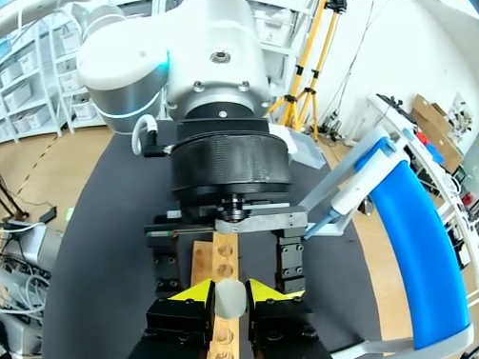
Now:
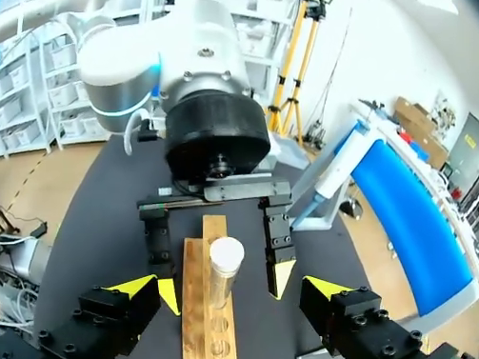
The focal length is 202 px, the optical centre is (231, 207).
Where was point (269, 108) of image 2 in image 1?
[286, 97]
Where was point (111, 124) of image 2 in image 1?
[118, 124]
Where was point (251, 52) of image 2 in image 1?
[269, 41]
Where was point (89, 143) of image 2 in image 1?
[101, 126]
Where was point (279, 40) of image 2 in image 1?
[298, 29]
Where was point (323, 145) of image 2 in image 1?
[339, 138]
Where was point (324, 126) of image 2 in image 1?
[340, 117]
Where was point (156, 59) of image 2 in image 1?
[164, 56]
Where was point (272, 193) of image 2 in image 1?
[288, 226]
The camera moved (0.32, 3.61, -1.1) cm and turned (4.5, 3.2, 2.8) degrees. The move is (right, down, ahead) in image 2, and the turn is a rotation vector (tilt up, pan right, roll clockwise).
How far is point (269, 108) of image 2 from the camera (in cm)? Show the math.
Match in image 1: (286, 97)
Lens distortion: too large to triangulate
Estimated depth ≈ 157.8 cm
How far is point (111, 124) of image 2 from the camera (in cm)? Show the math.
Match in image 1: (118, 124)
Lens distortion: too large to triangulate
Estimated depth ≈ 24.5 cm
